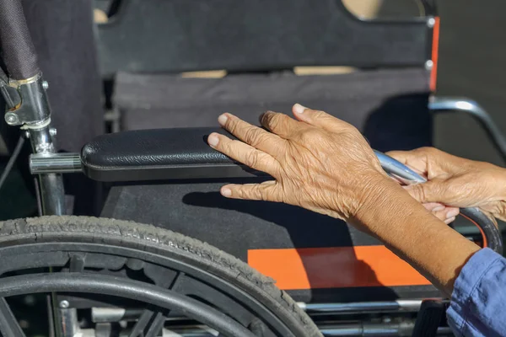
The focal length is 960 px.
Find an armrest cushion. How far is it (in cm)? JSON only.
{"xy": [157, 157], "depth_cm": 96.1}
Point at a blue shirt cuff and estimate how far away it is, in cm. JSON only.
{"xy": [468, 287], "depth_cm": 90.4}
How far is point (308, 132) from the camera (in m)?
0.98
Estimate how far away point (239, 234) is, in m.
1.11
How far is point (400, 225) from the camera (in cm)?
95.1
